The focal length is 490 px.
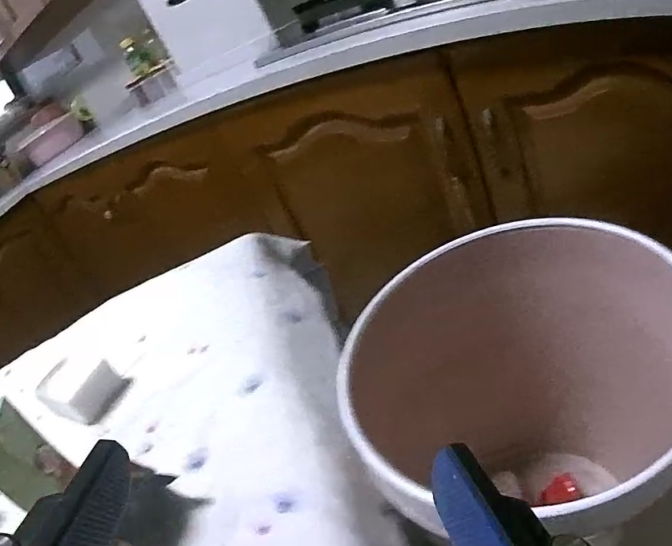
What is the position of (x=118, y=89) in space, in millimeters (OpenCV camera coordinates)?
(-799, -715, 1653)

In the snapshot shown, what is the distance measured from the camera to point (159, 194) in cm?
107.7

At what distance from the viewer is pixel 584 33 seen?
507 millimetres

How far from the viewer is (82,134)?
1829mm

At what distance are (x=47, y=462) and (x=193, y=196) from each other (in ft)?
2.69

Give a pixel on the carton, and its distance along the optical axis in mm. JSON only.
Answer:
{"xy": [11, 448], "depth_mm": 242}

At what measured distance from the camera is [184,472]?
0.894 ft

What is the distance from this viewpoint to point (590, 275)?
0.962 feet

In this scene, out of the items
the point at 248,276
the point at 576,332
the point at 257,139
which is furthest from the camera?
the point at 257,139

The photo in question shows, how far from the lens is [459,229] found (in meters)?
0.78

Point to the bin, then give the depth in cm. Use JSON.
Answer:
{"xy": [661, 488], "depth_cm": 15.1}

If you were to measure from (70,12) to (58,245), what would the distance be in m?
0.87

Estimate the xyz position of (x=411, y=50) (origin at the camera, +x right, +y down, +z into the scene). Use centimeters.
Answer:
(11.1, -30.7, 63.1)

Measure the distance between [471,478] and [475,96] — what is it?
2.082 feet

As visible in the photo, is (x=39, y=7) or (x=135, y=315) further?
(x=39, y=7)

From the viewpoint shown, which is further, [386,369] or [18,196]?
[18,196]

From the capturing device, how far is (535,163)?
659 mm

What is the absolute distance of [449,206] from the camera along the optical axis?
76.5 centimetres

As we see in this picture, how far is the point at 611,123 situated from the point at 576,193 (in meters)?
0.12
